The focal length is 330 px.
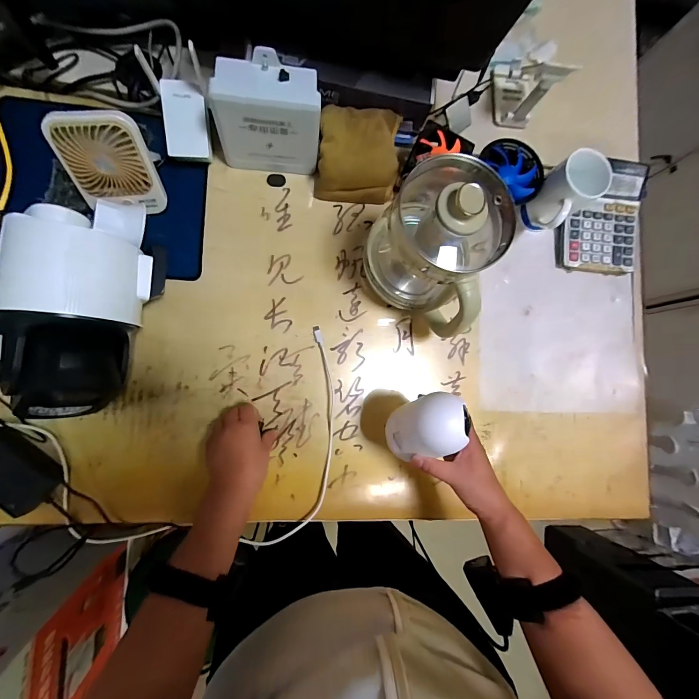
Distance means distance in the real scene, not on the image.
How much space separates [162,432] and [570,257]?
0.70m

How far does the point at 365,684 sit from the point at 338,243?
499 mm

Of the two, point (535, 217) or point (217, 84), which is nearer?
point (217, 84)

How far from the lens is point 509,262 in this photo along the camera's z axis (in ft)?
1.87

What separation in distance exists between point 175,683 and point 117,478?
0.883 ft

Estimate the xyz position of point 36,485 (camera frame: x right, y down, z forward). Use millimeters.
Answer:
(-392, 170, 413)

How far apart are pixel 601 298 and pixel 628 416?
0.672 feet

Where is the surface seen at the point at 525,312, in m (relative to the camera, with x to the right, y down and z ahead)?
(0.296, -0.062, 0.564)

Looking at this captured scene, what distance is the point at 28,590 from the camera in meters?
0.53

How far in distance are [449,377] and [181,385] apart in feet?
1.32

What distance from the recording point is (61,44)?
448mm

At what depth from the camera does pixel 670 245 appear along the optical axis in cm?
116.4

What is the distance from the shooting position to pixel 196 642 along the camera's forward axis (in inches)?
11.32

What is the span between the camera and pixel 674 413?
3.675 ft

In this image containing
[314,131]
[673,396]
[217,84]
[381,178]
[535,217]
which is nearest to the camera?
[217,84]

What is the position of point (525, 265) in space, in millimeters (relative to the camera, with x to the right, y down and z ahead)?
(299, -144, 571)

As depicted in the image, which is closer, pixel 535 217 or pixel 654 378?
pixel 535 217

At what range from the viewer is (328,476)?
0.49 metres

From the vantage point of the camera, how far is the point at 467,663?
12.50 inches

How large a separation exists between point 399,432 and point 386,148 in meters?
0.41

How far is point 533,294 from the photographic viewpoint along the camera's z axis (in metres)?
0.56

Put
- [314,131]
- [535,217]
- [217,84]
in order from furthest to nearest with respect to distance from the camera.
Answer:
1. [535,217]
2. [314,131]
3. [217,84]

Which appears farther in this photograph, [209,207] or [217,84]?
[209,207]
